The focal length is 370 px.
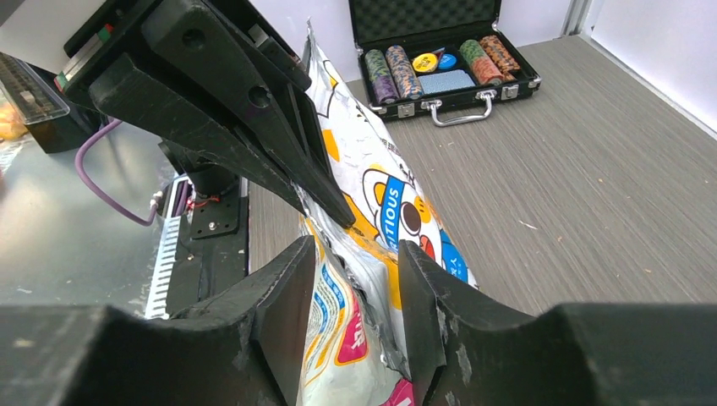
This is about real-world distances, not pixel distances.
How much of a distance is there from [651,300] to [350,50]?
66.9 cm

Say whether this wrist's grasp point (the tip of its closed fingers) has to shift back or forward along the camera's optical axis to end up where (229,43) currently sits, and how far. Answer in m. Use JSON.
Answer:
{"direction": "back", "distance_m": 0.018}

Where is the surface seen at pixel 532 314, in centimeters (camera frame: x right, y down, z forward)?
(19.2, 12.3, 40.6)

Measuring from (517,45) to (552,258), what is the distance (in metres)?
0.595

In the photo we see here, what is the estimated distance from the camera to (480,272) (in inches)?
17.55

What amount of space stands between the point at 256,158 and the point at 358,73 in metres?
0.708

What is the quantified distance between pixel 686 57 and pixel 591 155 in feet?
0.811

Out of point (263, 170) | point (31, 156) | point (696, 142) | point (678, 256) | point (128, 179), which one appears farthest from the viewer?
point (31, 156)

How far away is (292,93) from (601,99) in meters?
0.637

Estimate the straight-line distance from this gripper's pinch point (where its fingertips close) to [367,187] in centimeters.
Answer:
10.6

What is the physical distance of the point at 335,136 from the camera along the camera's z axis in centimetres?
24.9

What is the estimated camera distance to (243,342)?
6.2cm

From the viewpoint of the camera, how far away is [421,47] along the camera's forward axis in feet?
2.456

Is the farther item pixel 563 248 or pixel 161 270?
pixel 161 270

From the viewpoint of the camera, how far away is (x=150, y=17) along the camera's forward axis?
0.400 feet

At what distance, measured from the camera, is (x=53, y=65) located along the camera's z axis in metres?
0.130

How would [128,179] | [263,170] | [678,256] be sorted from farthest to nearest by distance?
[128,179] > [678,256] > [263,170]

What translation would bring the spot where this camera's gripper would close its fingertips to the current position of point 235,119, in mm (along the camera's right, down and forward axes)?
(-51, -53, 8)

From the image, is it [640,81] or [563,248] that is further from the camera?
[640,81]

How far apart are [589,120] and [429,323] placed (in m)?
0.647

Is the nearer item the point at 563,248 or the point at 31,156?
the point at 563,248

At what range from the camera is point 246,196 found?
0.571 metres

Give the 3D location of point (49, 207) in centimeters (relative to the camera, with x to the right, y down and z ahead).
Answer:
(-52.0, 0.6, 60.4)

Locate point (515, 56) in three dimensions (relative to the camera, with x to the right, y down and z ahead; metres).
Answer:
(0.290, -0.277, 0.680)

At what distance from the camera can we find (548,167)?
0.541 meters

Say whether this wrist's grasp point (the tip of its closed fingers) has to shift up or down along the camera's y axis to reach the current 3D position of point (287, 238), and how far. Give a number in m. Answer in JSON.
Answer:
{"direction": "down", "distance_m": 0.031}

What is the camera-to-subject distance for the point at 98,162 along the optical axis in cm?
66.9
